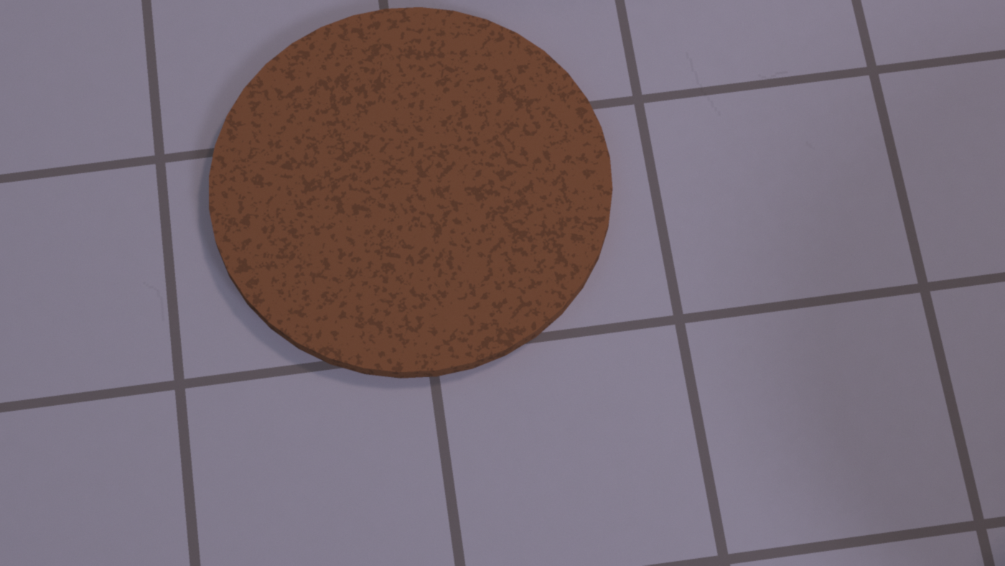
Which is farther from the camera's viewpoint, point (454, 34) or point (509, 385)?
point (454, 34)

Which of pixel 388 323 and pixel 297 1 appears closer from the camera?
pixel 388 323

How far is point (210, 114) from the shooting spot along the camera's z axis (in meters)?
0.52

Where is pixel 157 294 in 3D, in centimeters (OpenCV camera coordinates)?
(-8.1, 0.3, 50.0)

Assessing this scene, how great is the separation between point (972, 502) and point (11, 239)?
23.1 centimetres

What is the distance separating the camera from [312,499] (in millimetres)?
480

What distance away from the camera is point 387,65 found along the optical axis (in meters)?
0.52

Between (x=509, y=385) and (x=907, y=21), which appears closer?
(x=509, y=385)

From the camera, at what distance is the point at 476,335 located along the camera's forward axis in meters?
0.49

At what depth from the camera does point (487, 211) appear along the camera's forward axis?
1.652ft

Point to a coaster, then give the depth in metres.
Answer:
(410, 192), 0.505 metres

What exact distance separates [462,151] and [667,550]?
0.11 metres

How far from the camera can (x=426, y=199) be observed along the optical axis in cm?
50.5

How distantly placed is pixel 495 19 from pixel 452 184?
48 millimetres

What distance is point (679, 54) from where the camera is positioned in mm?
525

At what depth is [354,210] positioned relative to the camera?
0.50m

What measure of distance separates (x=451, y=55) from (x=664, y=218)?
0.07m

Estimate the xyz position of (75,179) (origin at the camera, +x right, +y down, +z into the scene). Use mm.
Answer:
(-102, -25, 511)
